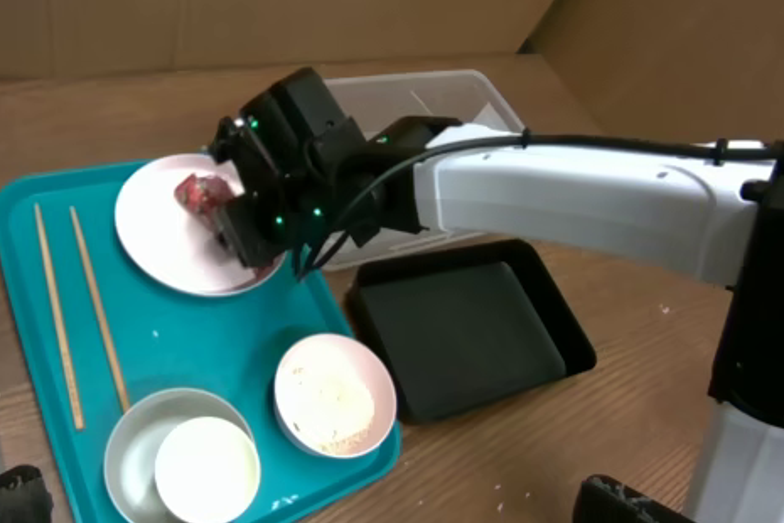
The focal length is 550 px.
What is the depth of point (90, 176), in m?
0.582
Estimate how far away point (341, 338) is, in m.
0.543
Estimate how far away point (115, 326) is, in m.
0.523
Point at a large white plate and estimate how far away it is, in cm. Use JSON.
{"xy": [174, 248], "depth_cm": 57.7}
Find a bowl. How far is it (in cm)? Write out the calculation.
Position in the image: (336, 402)
Edge pixels: (334, 334), (334, 458)
Apparent size = 458 - 334 = 124 px
Physical size ≈ 11.9 cm
Distance from the camera = focal length * physical size / apparent size = 550 * 11.9 / 124 = 52.8 cm
